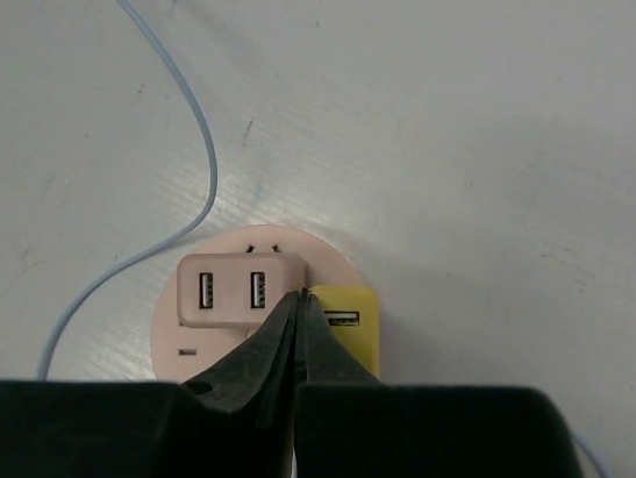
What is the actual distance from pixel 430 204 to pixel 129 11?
0.197 m

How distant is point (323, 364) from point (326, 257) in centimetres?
11.7

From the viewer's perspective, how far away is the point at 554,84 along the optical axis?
23.4cm

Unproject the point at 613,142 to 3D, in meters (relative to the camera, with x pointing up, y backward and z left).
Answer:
(0.048, -0.228, -0.148)

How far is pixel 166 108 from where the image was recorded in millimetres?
245

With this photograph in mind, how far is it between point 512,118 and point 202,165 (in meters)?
0.161

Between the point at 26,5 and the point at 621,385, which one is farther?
the point at 26,5

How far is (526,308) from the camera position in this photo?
0.219 m

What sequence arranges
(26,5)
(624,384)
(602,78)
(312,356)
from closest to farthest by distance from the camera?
1. (312,356)
2. (624,384)
3. (602,78)
4. (26,5)

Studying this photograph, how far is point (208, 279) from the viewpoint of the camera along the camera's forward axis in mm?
156

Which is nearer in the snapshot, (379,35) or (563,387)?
(563,387)

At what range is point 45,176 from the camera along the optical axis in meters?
0.244

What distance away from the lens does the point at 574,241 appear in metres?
0.223

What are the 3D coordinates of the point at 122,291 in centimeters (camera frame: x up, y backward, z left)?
(-2.7, -23.2, 10.0)

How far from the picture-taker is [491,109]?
23.4 cm

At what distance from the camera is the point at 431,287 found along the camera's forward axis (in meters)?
0.223

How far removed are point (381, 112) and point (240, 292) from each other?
0.436 feet

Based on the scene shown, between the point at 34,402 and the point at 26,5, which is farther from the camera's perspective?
the point at 26,5

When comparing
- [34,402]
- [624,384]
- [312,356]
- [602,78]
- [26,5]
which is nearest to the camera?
[34,402]

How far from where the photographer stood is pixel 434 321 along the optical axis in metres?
0.221

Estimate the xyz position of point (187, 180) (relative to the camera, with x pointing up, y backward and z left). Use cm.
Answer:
(3.0, -23.9, 6.8)

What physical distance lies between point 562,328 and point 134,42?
0.880ft

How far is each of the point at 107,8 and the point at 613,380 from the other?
0.327m
